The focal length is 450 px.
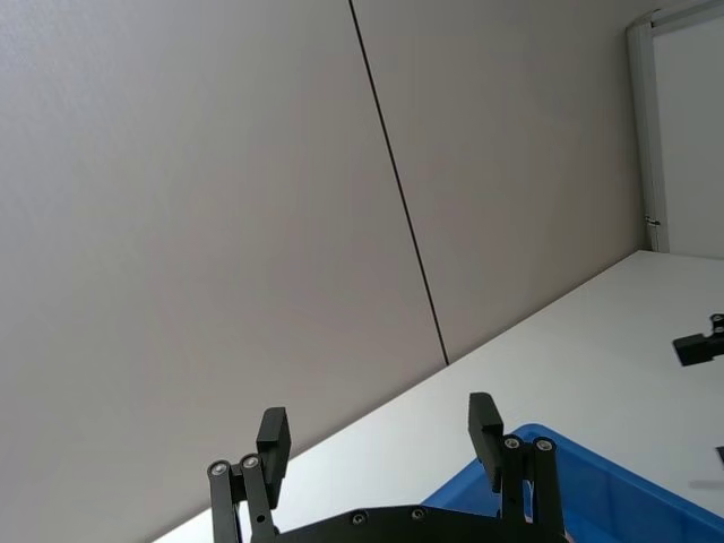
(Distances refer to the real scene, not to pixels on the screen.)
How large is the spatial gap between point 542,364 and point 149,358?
44.7 cm

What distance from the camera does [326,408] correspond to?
0.537m

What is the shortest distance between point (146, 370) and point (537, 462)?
15.83 inches

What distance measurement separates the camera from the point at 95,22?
38.4cm

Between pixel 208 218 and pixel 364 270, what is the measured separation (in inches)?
7.41

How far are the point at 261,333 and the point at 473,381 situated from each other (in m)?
0.265

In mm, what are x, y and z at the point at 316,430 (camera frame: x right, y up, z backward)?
(-57, -198, -533)

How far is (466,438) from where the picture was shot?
1.537ft

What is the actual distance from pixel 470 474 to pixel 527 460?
0.653 ft

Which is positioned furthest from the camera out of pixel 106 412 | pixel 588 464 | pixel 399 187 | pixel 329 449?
pixel 399 187

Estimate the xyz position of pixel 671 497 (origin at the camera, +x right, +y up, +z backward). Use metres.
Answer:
(0.192, -0.145, -0.275)

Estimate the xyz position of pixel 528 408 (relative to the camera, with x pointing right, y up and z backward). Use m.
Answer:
(0.179, -0.157, -0.483)

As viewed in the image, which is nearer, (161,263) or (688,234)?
(161,263)

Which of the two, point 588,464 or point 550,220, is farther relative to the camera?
point 550,220

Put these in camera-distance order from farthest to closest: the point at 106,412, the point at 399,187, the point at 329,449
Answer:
the point at 399,187 > the point at 329,449 > the point at 106,412

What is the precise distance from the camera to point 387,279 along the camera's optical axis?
55.2 centimetres

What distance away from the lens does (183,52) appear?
1.370 feet

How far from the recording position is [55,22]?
372mm

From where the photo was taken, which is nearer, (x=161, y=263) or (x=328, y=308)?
(x=161, y=263)

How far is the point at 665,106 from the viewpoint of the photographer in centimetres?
63.4

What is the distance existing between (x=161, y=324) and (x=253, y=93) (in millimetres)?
250

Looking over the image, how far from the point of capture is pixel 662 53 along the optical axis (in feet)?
2.008

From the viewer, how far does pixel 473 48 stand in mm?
556
